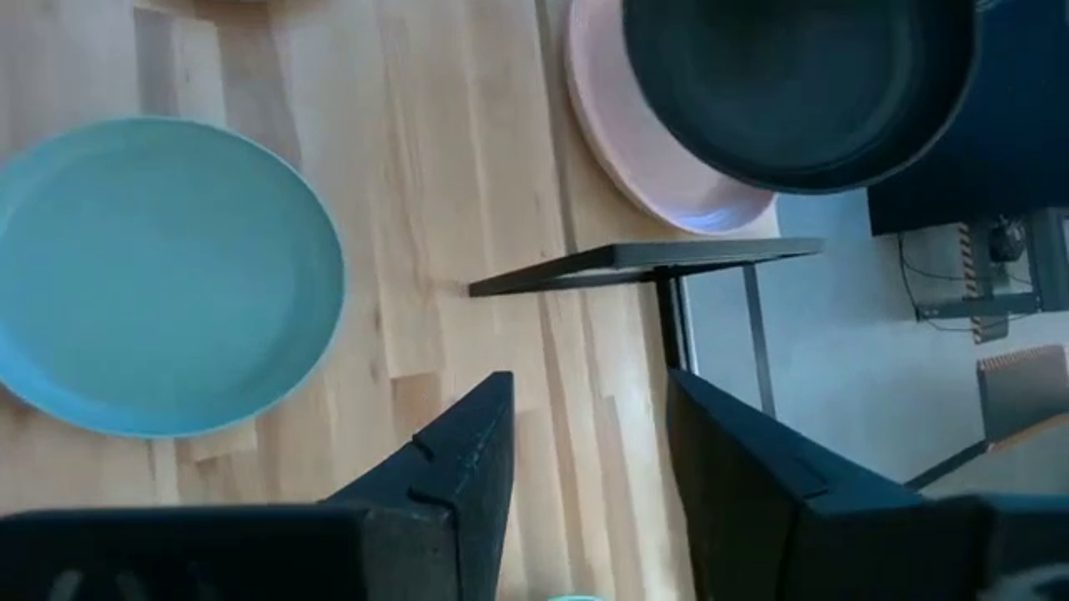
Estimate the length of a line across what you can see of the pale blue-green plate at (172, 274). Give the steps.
Real size ≈ 18.7 cm
Edges: (172, 119), (172, 436)
Size in the image = 436 − 119 = 317 px
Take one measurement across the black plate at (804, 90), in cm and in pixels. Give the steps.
Real size ≈ 16.9 cm
Edges: (645, 95), (962, 95)
Size in the image = 962 − 645 = 317 px
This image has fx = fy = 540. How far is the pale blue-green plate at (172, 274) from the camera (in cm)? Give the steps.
Distance = focal length × real size / size in the image = 540 × 18.7 / 317 = 31.9 cm
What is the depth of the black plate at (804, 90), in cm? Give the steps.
Distance = focal length × real size / size in the image = 540 × 16.9 / 317 = 28.8 cm
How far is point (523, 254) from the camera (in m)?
0.463
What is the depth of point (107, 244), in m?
0.308
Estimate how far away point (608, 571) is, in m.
0.479
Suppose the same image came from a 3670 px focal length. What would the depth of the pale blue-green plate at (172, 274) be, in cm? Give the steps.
Distance = focal length × real size / size in the image = 3670 × 18.7 / 317 = 216.5 cm
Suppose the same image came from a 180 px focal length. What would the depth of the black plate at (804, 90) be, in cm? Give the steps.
Distance = focal length × real size / size in the image = 180 × 16.9 / 317 = 9.6 cm
